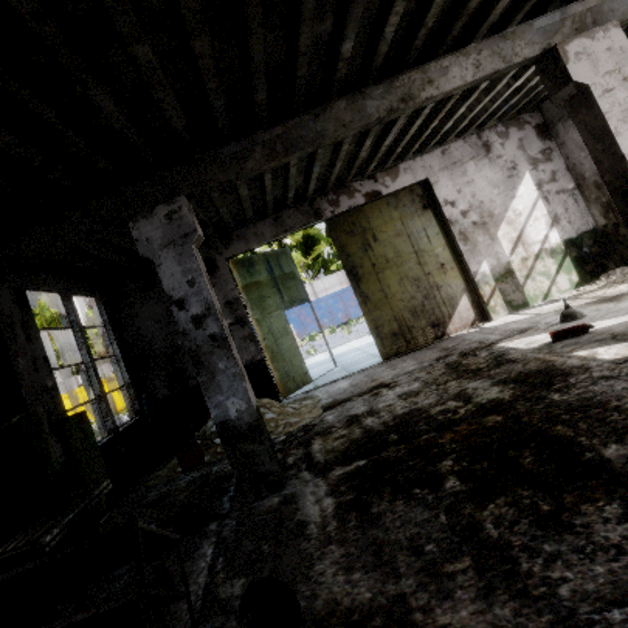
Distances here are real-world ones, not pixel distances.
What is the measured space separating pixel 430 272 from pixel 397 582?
1014 centimetres

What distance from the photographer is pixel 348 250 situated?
42.6 feet

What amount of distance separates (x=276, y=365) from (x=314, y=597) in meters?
9.28

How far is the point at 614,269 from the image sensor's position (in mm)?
13186

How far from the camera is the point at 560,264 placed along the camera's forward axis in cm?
1309

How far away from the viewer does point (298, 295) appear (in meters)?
14.6

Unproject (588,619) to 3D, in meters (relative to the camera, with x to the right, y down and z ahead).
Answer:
(1.34, 1.51, 2.90)

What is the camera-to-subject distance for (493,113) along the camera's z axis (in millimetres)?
11991

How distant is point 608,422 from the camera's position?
201 inches

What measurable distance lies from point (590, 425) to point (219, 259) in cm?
916

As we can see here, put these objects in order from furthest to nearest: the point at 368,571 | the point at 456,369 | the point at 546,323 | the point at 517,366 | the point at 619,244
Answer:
1. the point at 619,244
2. the point at 546,323
3. the point at 456,369
4. the point at 517,366
5. the point at 368,571

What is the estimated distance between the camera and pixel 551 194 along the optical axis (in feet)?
42.9

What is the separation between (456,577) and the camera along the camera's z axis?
358cm

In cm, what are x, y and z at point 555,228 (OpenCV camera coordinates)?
(582, -220, 1309)

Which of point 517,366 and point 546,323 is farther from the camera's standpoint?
point 546,323

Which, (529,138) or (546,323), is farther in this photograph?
(529,138)

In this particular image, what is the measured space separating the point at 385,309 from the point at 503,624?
402 inches

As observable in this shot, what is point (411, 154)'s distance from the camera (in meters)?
12.4

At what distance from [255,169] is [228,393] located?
9.70 feet

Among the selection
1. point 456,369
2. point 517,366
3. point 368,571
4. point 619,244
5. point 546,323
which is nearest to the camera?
point 368,571

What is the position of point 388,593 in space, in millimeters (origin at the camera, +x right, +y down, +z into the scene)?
(459, 1848, 3647)

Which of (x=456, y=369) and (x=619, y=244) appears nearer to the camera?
(x=456, y=369)

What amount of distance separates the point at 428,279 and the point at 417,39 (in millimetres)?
7682
